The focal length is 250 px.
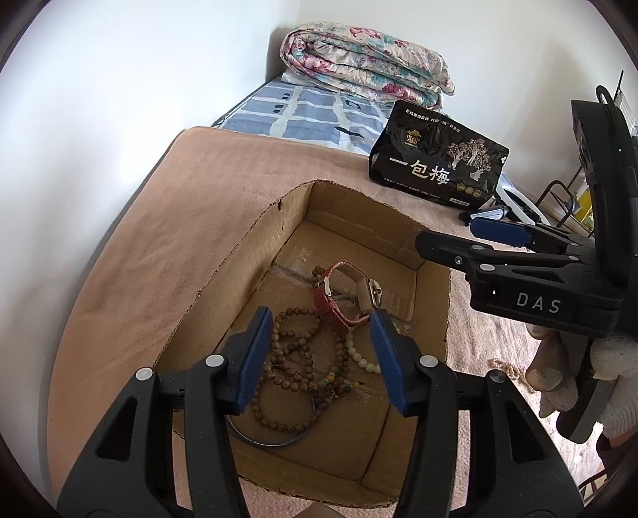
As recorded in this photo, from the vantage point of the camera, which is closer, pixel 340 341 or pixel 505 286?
pixel 505 286

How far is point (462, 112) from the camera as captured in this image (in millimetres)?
1239

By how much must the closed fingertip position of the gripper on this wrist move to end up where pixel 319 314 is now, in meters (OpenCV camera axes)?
(0.000, 0.018, 0.069)

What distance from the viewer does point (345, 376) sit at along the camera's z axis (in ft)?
0.597

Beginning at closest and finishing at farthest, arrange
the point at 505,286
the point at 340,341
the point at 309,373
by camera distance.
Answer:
the point at 505,286 → the point at 309,373 → the point at 340,341

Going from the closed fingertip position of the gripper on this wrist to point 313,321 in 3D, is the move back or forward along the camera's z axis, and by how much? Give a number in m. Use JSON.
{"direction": "forward", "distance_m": 0.083}

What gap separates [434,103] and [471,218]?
0.802m

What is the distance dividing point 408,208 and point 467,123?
1.490 metres

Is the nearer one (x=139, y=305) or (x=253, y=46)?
(x=139, y=305)

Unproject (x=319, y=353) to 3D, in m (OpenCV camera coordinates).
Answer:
(0.000, 0.087, 0.196)

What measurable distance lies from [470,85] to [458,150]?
4.497ft

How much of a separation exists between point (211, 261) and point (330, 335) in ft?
0.456

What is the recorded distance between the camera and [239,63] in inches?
19.80

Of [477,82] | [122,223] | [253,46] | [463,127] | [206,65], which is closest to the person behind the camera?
[122,223]

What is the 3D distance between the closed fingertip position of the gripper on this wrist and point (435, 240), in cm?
8.1

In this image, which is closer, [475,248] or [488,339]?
[475,248]

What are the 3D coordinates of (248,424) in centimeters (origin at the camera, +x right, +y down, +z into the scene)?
(-5.3, 13.0, 14.5)

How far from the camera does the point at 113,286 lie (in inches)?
7.30

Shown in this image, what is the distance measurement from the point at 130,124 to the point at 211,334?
28.7cm

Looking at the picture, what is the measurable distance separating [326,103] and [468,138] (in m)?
0.533

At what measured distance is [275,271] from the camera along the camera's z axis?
24.0 cm

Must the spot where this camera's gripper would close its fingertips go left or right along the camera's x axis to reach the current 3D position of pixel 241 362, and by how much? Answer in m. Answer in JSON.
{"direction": "left", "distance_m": 0.027}

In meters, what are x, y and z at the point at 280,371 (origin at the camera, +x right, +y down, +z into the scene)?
(-0.031, 0.094, 0.174)

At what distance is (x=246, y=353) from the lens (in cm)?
8.0

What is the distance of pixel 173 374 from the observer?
7.0 cm

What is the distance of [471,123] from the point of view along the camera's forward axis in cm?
127.9

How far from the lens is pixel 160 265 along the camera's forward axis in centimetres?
21.7
